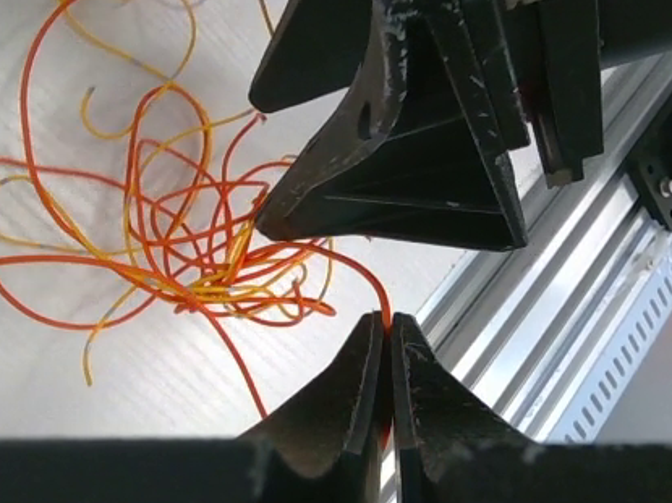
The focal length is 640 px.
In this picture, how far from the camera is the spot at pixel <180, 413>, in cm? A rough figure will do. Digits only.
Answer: 27
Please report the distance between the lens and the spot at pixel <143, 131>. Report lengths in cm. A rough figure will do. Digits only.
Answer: 26
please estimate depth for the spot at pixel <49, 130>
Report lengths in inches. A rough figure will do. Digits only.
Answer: 10
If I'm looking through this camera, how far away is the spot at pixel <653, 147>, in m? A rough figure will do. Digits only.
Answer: 0.41
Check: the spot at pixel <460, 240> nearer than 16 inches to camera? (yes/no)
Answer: Yes
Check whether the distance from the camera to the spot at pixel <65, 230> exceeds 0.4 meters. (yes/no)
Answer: No
